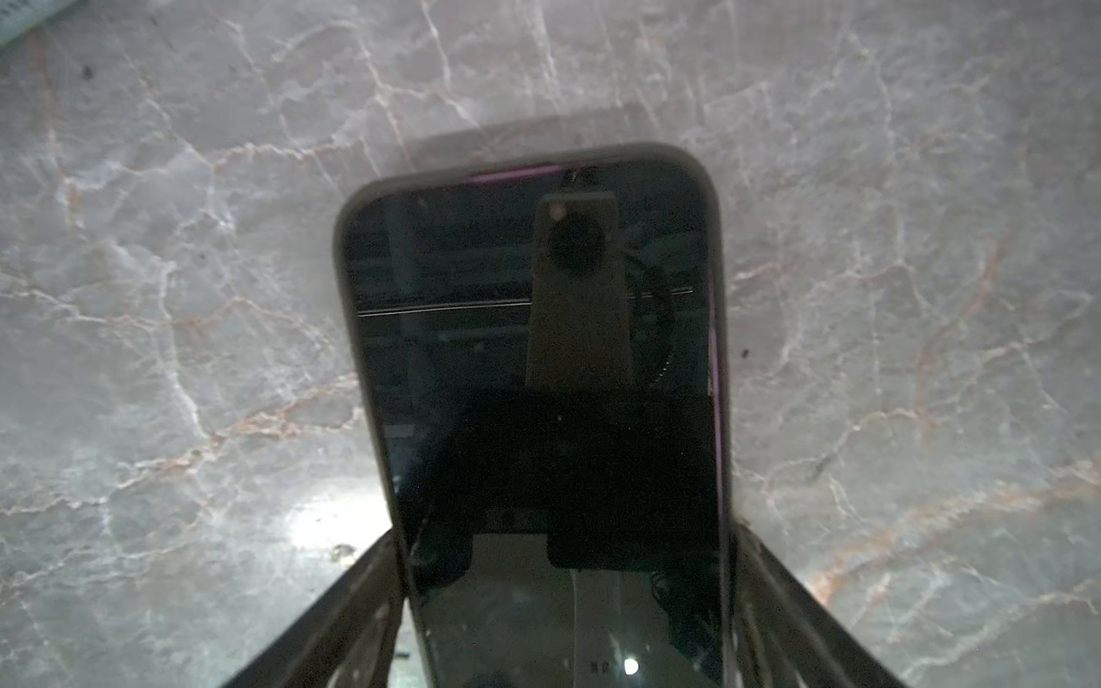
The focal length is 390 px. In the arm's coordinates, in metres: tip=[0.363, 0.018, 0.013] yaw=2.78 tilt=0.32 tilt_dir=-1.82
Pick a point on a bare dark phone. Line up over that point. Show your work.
Bare dark phone: pixel (578, 581)
Where the gripper would land: (560, 551)
Gap right in the picture ≈ 0.004 m
Gap up in the picture ≈ -0.003 m
Picture right, in the arm's axes = (cos(yaw), sin(yaw)) = (cos(2.78), sin(2.78)) = (-0.935, 0.354)
Picture up, in the arm's axes = (-sin(yaw), cos(yaw)) = (-0.354, -0.935)
Move = gap right × picture right + gap up × picture up = 0.004 × (-0.935, 0.354) + (-0.003) × (-0.354, -0.935) = (-0.003, 0.004) m
Target = tip + move = (0.363, 0.018) + (-0.003, 0.004) = (0.360, 0.022) m
Length of the move = √((-0.003)² + 0.004²) = 0.005 m
Lined up before moving (within 0.02 m)? 0.005 < 0.02, so yes
